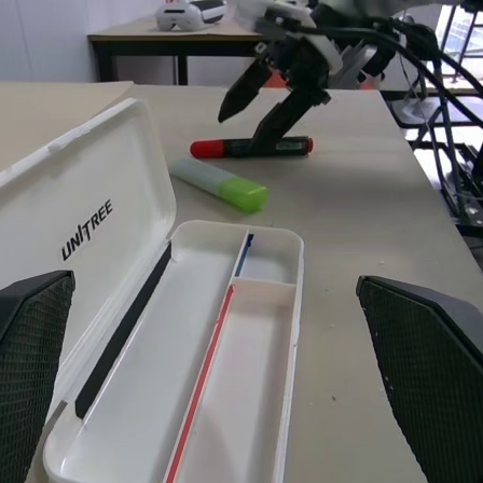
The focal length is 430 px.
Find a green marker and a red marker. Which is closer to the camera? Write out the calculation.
Green marker: pixel (234, 189), depth ~ 34.2 cm
Red marker: pixel (291, 146), depth ~ 42.5 cm
Depths: 34.2 < 42.5
Closer: green marker
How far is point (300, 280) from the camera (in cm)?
23.4
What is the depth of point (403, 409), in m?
0.082
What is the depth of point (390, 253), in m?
0.280
